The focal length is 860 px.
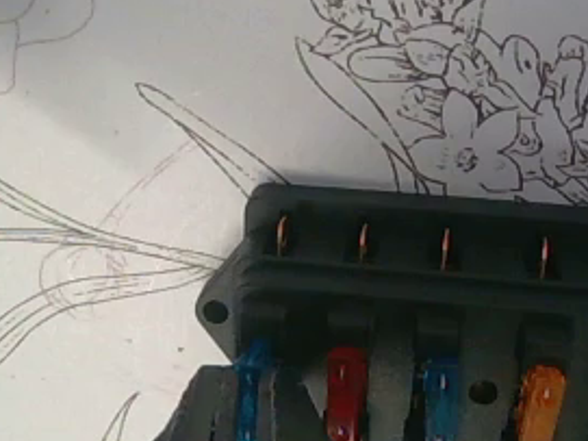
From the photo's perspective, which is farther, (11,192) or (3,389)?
(3,389)

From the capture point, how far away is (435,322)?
0.145 meters

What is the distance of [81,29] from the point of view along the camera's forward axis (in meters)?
0.165

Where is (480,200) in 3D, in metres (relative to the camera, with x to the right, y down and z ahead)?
(0.035, -0.004, 0.164)

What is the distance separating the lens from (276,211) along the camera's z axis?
0.532ft

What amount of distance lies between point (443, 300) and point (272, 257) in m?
0.032

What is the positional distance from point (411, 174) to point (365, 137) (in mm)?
11

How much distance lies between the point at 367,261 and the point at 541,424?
0.135 ft

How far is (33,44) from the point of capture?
0.550ft

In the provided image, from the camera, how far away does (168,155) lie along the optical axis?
0.565 feet

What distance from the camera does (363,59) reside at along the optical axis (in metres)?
0.160

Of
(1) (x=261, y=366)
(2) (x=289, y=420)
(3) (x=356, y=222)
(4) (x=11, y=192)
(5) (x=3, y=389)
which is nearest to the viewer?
(2) (x=289, y=420)

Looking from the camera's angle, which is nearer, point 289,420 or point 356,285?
point 289,420

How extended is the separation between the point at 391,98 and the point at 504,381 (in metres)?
0.055

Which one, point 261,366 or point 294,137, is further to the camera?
point 294,137

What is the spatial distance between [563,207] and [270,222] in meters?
0.055

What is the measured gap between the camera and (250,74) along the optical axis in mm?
164

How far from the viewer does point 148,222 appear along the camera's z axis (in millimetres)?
179

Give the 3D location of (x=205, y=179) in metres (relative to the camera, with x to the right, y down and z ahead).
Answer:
(-0.018, -0.008, 0.173)

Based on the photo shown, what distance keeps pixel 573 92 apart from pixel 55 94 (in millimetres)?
99

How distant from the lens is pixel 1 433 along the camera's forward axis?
0.207 metres

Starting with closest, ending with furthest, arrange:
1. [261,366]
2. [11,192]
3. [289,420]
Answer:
[289,420] → [261,366] → [11,192]

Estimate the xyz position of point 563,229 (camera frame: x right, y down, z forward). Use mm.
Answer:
(48, 2, 156)
